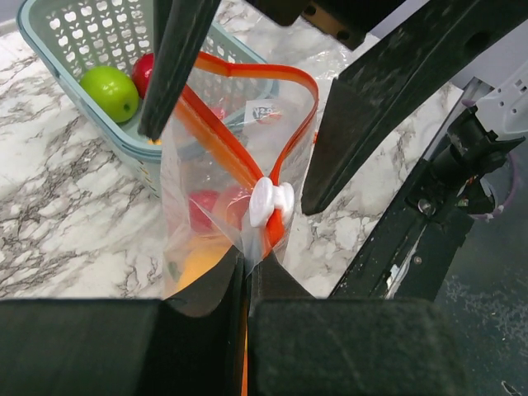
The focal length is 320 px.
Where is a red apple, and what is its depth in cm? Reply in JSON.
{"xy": [142, 70], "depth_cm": 48.4}
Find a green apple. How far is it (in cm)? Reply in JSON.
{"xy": [112, 90], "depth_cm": 45.1}
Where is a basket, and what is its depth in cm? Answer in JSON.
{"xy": [81, 35], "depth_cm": 43.0}
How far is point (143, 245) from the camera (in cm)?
43.4
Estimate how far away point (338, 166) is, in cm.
11.9
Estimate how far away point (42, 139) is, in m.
0.480
